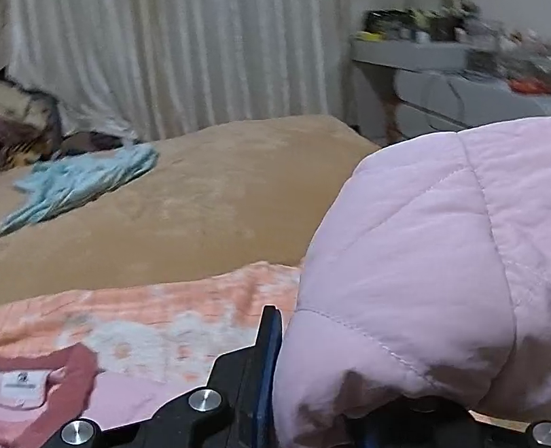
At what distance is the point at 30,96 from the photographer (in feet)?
6.835

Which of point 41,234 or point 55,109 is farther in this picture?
point 55,109

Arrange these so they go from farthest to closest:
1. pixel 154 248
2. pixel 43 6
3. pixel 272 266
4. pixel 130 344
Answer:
pixel 43 6 > pixel 154 248 > pixel 272 266 > pixel 130 344

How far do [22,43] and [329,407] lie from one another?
2.920 m

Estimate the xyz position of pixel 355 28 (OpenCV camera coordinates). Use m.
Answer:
(0.541, -1.365, 2.649)

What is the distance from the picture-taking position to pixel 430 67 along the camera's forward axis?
1.850 m

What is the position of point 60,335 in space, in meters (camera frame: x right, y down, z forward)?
(-0.337, 0.172, 0.569)

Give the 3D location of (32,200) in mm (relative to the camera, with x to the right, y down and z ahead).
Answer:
(-705, -63, 1059)

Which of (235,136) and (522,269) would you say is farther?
(235,136)

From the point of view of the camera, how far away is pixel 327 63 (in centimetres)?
264.7

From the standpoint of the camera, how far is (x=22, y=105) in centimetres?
199.3

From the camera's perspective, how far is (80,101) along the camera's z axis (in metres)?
2.436

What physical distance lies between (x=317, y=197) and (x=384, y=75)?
6.687ft

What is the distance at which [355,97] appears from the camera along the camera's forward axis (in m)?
2.786

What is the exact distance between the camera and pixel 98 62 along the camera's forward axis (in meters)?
2.357

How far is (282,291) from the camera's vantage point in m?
0.597

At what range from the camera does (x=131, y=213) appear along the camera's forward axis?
975 mm

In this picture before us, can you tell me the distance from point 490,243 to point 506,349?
2.4 centimetres

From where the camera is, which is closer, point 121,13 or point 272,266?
point 272,266

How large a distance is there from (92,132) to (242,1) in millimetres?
1245

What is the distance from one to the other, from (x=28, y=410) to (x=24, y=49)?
258.6 centimetres

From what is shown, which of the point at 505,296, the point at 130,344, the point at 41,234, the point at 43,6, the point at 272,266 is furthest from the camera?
the point at 43,6

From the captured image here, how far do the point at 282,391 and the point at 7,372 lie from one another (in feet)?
1.852
